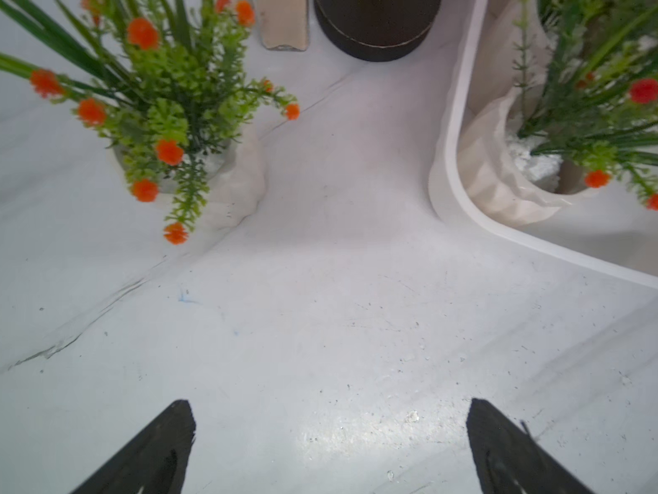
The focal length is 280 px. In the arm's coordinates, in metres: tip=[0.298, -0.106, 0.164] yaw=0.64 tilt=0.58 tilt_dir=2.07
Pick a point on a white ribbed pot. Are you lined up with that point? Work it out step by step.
White ribbed pot: pixel (501, 193)
Spot straight below the gripper: (306, 333)
Error right in the image ~ 0.132 m
Error up in the image ~ 0.099 m
Image right, in the arm's axes = (cos(yaw), sin(yaw)) = (cos(0.64), sin(0.64)) = (0.802, 0.597)
Image up, in the arm's axes = (-sin(yaw), cos(yaw)) = (-0.597, 0.802)
Move = error right * image right + error up * image up = 0.132 * (0.802, 0.597) + 0.099 * (-0.597, 0.802) = (0.047, 0.158) m
Goal = tip + move = (0.298, -0.106) + (0.047, 0.158) = (0.345, 0.052) m
Length of the move = sqrt(0.047**2 + 0.158**2) = 0.165 m
Lined up (within 0.02 m)? 0.165 >= 0.02, so no
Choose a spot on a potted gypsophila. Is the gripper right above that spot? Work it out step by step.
Potted gypsophila: pixel (172, 100)
Spot straight below the gripper: (306, 333)
Error right in the image ~ -0.062 m
Error up in the image ~ 0.112 m
Image right, in the arm's axes = (cos(yaw), sin(yaw)) = (cos(0.64), sin(0.64)) = (0.802, 0.597)
Image up, in the arm's axes = (-sin(yaw), cos(yaw)) = (-0.597, 0.802)
Move = error right * image right + error up * image up = -0.062 * (0.802, 0.597) + 0.112 * (-0.597, 0.802) = (-0.117, 0.053) m
Goal = tip + move = (0.298, -0.106) + (-0.117, 0.053) = (0.181, -0.053) m
Length of the move = sqrt((-0.117)**2 + 0.053**2) = 0.128 m
Lined up (within 0.02 m)? 0.128 >= 0.02, so no
